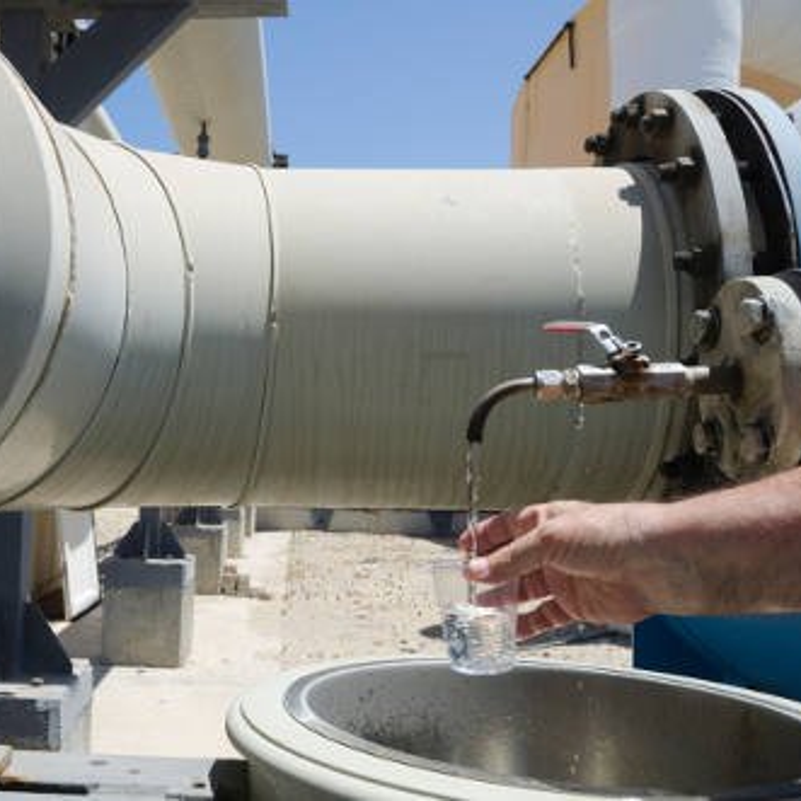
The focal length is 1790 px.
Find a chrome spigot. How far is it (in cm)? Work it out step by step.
Pixel: (608, 378)
Edge pixels: (477, 402), (736, 369)
Size in the image = √((736 − 477)² + (402 − 369)²) = 261 px
Physical size ≈ 23.8 cm
Distance = focal length × physical size / size in the image = 1790 × 23.8 / 261 = 163.2 cm
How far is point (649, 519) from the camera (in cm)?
146.6
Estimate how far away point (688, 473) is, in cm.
173.5
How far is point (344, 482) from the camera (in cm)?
178.3
